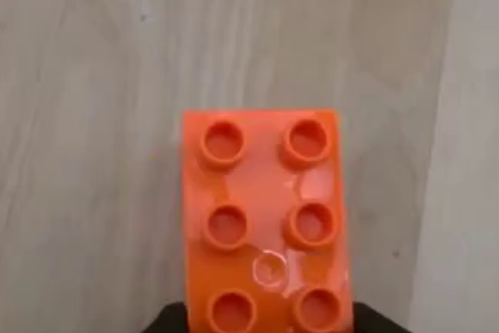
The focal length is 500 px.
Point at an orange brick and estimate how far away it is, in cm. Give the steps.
Position in the image: (262, 188)
Opposite edges: (187, 278), (348, 270)
Span in pixels = √((348 − 187)² + (278 − 270)²) = 161 px
Actual span ≈ 3.0 cm
Distance = focal length × actual span ÷ span in pixels = 500 × 3.0 ÷ 161 = 9.3 cm
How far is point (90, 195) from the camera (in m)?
0.110
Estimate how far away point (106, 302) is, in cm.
10.7
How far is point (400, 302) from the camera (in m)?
0.113
